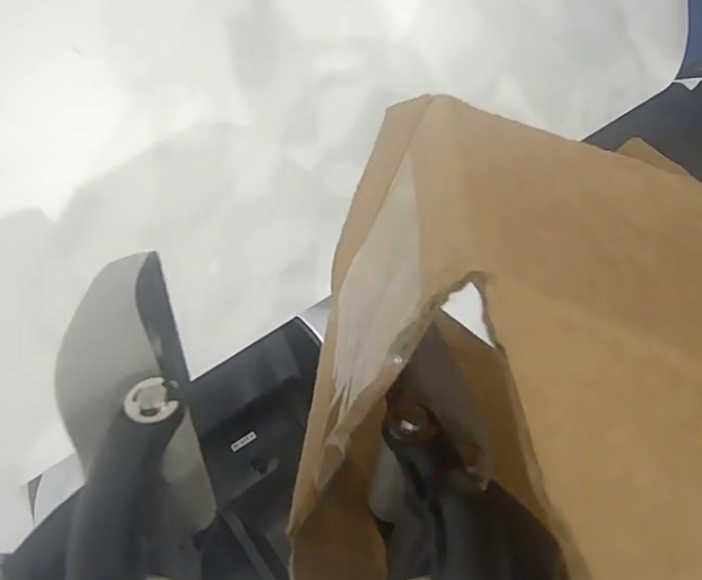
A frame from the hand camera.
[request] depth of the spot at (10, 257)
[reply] The camera is 18.2cm from the spot at (10, 257).
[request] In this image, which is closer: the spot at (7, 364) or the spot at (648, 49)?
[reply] The spot at (7, 364) is closest.
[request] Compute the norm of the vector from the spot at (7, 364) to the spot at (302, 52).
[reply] I'd say 19.7cm.
